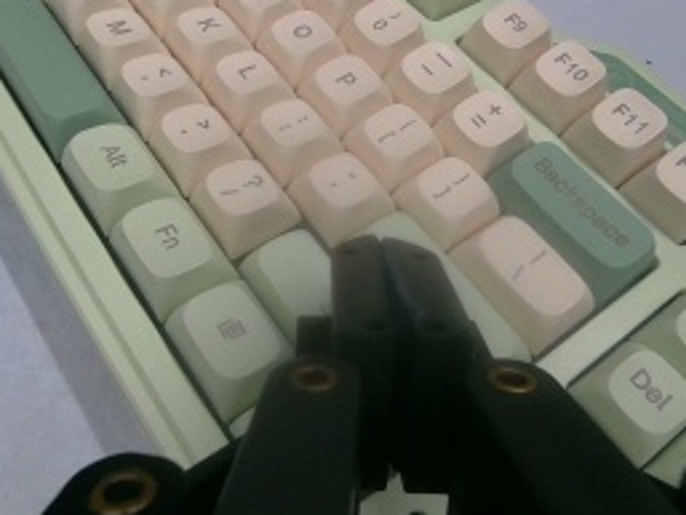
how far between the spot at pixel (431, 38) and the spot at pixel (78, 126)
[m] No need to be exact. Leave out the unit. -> 0.09
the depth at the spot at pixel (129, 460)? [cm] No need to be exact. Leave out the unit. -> 6
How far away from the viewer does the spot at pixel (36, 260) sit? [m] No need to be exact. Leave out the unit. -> 0.14
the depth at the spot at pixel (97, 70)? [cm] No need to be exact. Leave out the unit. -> 14
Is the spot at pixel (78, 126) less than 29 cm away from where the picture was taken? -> yes
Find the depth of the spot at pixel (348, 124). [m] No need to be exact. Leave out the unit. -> 0.14
